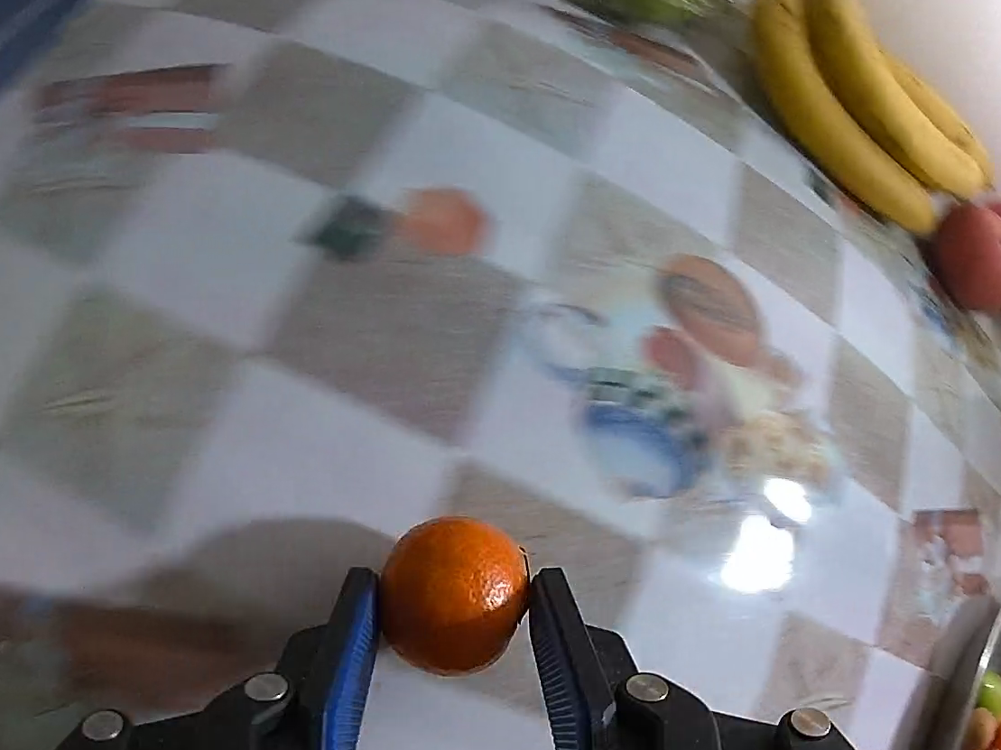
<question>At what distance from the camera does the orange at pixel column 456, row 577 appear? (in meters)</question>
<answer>0.111m from the camera.</answer>
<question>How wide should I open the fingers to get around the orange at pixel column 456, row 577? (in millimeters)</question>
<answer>31mm</answer>
